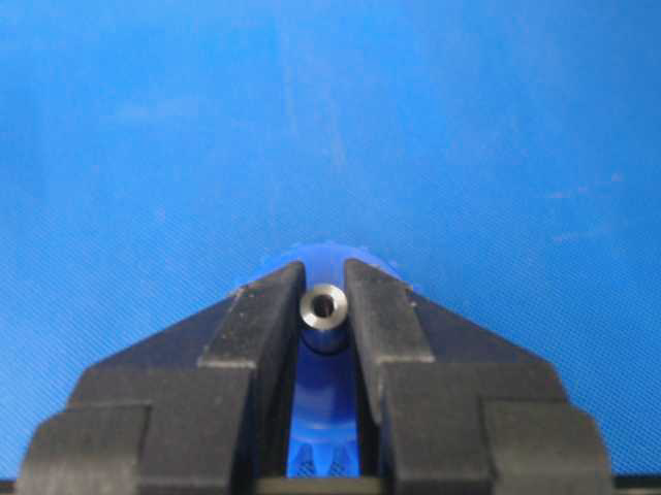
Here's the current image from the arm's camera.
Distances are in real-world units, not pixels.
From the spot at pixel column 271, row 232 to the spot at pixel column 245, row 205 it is 1.4 cm.
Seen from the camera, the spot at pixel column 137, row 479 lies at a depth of 6.8 cm.
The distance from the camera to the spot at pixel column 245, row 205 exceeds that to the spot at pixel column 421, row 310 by 12.1 cm.
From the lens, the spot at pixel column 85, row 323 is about 21.3 cm away.
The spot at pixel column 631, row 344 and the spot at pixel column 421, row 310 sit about 12.6 cm from each other.
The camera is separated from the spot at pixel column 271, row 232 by 22.9 cm.
